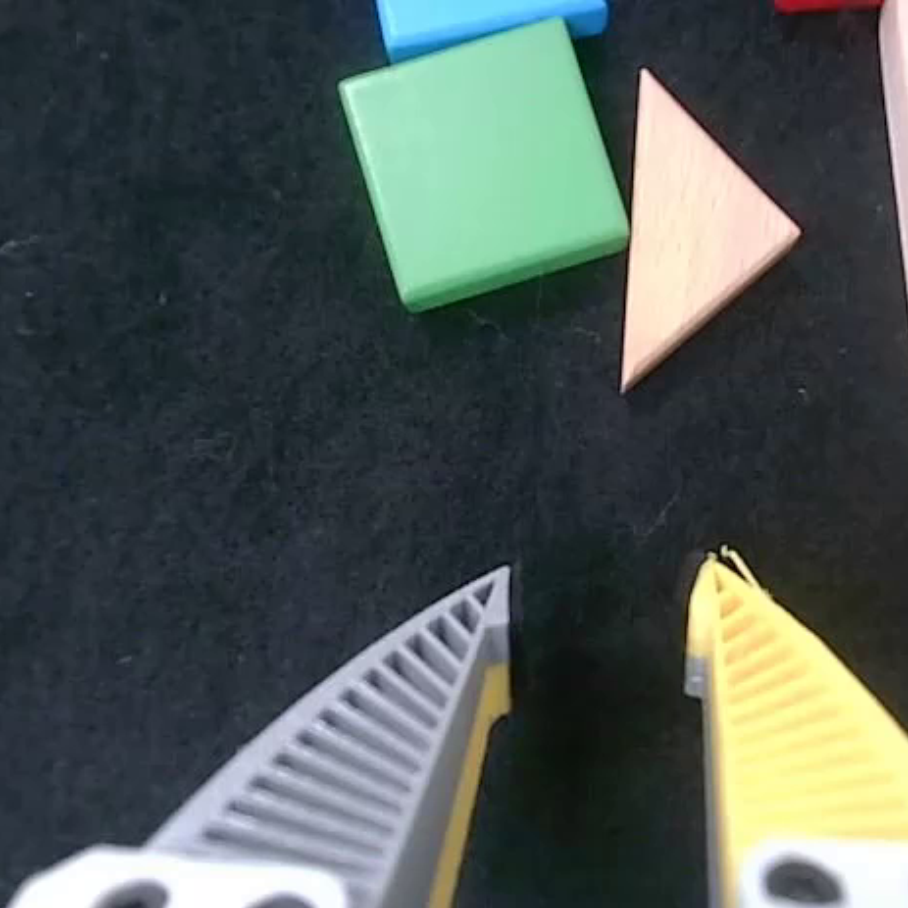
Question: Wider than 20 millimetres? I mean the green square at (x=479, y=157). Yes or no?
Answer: yes

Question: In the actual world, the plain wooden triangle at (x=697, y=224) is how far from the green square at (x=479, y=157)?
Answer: 33 millimetres

